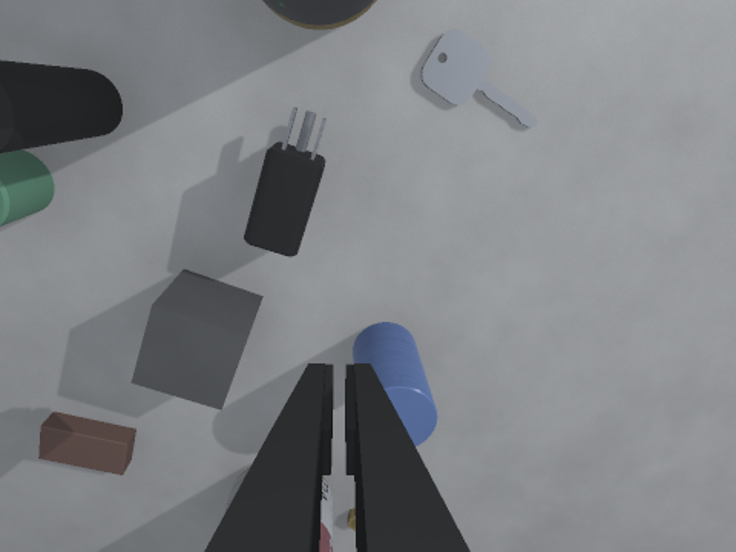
- For the spot at pixel x=68, y=549 and the cylinder at x=399, y=374, whose distance to the camera is larger?
a: the cylinder at x=399, y=374
b: the spot at pixel x=68, y=549
- b
- Camera-to-block at x=195, y=339 range?
a: 0.198m
b: 0.314m
- a
- Between the spot at pixel x=132, y=468 and the plug at x=285, y=190, which is further from where the shot was taken?
a: the spot at pixel x=132, y=468
b: the plug at x=285, y=190
- a
- Is the separation between the spot at pixel x=459, y=519 and the camera under 0.6m?
a: Yes
b: No
- a
